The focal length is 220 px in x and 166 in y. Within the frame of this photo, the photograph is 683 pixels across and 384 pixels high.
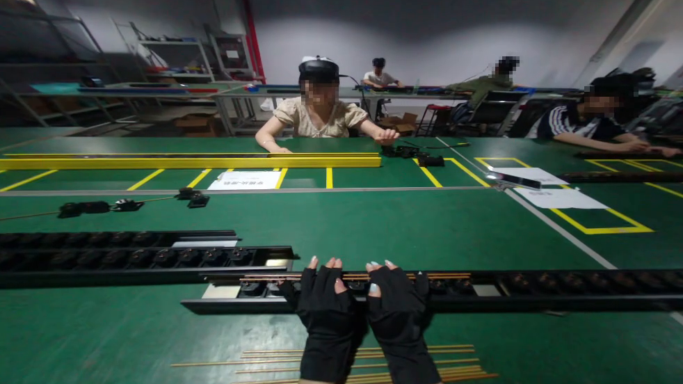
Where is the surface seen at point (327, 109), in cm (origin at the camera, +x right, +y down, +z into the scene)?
(-7.5, -57.9, 111.4)

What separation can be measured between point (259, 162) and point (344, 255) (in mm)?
558

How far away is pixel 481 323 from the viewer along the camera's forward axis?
1.207ft

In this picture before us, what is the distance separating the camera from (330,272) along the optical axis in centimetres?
34.9

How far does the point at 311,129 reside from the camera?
1.18 meters

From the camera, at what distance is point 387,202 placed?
0.66 metres

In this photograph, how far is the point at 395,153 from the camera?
100.6 cm

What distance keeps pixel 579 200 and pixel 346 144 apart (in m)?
0.94

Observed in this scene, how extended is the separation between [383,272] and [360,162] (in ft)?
1.93

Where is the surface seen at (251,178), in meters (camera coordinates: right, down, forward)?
(-0.321, -0.067, 0.779)

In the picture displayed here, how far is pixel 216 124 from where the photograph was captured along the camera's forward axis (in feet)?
11.03

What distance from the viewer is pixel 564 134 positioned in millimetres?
1243

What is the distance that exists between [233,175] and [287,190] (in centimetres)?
24.7

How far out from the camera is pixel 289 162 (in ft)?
2.72

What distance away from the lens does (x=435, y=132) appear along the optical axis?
354.8 centimetres

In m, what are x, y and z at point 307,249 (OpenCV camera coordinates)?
(-0.078, 0.172, 0.507)
